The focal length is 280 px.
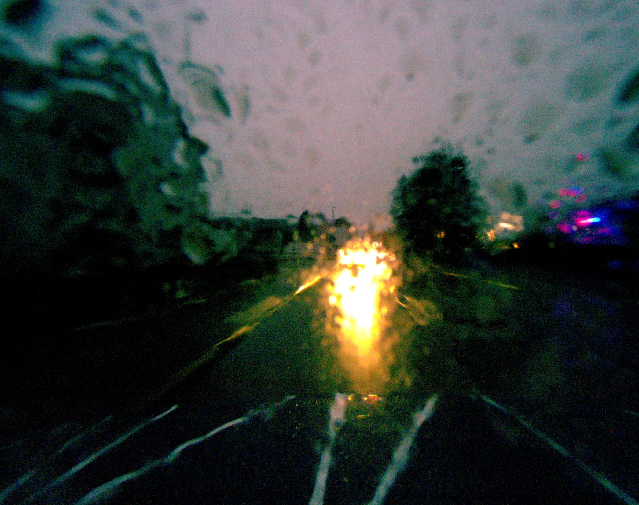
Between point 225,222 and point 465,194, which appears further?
point 225,222

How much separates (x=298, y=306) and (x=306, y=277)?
28.0ft

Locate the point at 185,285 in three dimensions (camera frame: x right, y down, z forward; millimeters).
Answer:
(-3610, 920, 7918)

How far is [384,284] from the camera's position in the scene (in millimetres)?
13392

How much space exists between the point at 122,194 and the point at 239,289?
6312 mm

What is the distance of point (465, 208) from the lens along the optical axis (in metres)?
34.2

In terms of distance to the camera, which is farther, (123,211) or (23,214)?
(123,211)

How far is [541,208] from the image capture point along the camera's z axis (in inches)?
1255

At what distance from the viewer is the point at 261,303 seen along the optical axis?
30.5ft

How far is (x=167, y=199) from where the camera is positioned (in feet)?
50.9

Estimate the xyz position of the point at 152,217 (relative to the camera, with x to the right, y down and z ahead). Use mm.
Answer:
(-7992, -1663, 14212)

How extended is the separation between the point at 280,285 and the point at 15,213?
8.63 m

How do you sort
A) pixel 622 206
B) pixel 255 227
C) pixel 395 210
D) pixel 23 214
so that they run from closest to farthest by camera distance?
1. pixel 23 214
2. pixel 622 206
3. pixel 395 210
4. pixel 255 227

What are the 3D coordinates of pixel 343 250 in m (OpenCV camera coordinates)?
(6.69, -0.41, 73.23)

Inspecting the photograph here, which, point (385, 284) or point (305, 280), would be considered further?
point (305, 280)

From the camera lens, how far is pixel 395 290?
10445 mm

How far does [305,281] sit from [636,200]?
60.1 ft

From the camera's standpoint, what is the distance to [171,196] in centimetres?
1679

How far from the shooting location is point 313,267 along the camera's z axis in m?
27.0

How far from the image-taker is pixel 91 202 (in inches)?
431

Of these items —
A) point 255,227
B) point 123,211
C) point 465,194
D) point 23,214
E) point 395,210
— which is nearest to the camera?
point 23,214

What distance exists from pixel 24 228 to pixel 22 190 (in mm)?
1084

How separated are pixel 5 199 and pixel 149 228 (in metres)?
5.65
